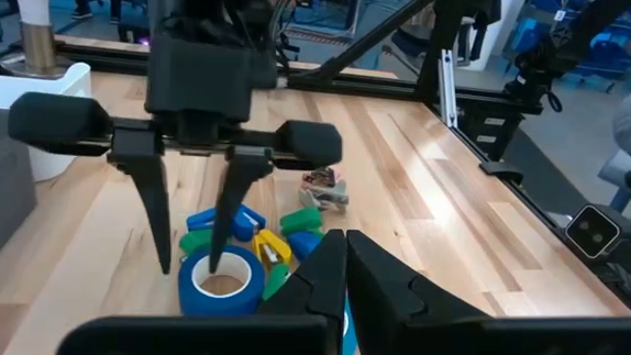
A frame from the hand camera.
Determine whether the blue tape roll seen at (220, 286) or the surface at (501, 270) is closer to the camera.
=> blue tape roll seen at (220, 286)
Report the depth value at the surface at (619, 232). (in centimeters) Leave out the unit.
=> 34
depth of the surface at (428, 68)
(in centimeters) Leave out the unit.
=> 68
